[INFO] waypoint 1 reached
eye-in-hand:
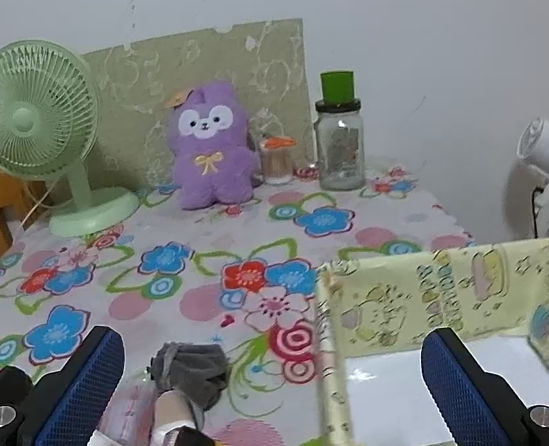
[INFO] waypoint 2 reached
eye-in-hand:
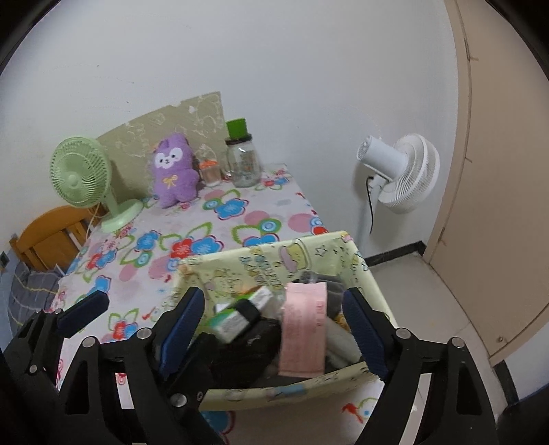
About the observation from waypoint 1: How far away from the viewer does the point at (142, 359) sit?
approximately 33.8 centimeters

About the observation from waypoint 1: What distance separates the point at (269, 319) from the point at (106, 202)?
approximately 41.6 centimeters

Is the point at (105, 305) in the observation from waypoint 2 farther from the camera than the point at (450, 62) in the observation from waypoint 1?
no

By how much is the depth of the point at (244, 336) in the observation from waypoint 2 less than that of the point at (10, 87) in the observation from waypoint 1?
26.7 centimeters

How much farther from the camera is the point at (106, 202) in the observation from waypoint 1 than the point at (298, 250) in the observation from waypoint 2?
42.2 centimeters

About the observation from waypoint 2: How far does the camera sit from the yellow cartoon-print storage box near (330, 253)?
approximately 23.8 centimeters

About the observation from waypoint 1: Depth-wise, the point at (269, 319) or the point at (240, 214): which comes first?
the point at (269, 319)

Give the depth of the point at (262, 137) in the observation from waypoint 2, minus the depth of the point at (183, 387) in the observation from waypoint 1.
35.2 centimeters

